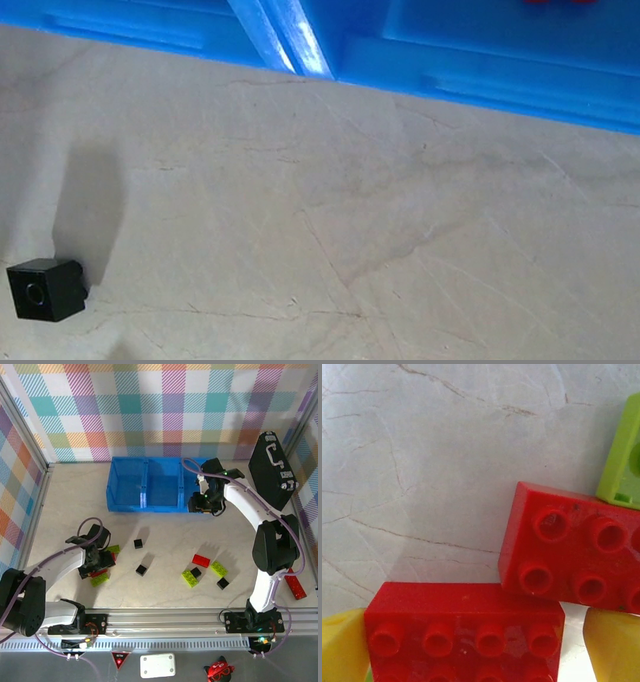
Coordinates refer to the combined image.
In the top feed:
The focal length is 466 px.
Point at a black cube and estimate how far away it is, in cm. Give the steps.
Pixel: (44, 288)
Endpoints: (42, 258), (56, 321)
Size in the image = √((56 − 42)² + (321 − 258)²) = 65 px
Real size ≈ 3.8 cm
Depth = focal length × real size / size in the image = 466 × 3.8 / 65 = 27.2 cm
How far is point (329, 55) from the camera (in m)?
0.14
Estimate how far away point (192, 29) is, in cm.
15.9
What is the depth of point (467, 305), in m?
0.21
